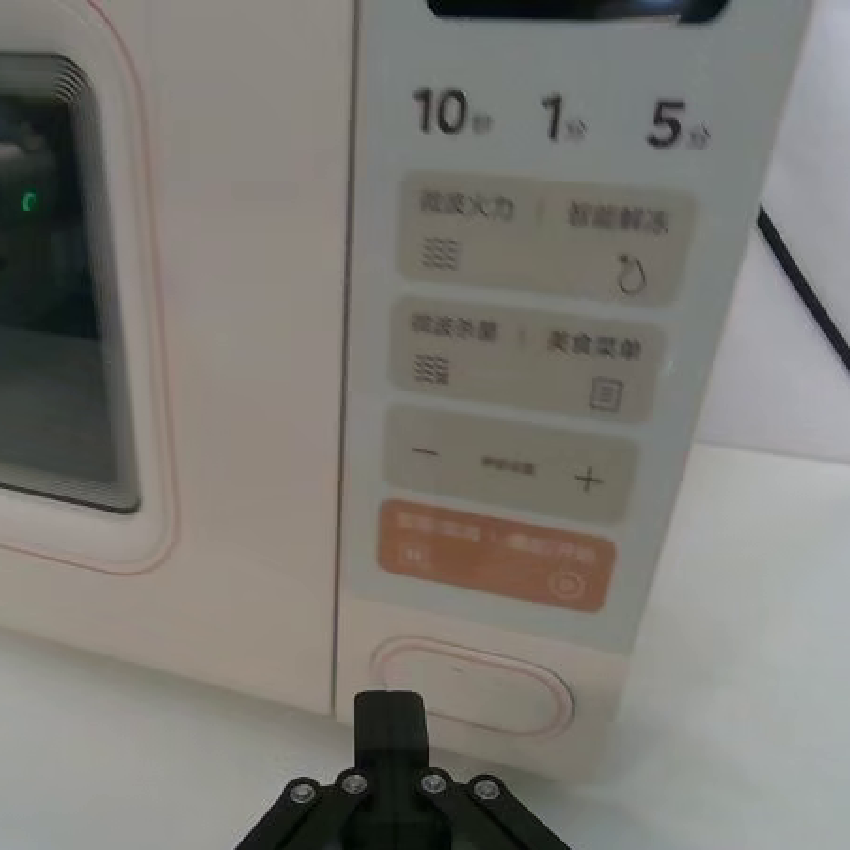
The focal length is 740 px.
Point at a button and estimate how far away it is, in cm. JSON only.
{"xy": [476, 687], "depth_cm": 21.0}
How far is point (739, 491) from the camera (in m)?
0.41
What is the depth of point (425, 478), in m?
0.18
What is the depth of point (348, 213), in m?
0.16
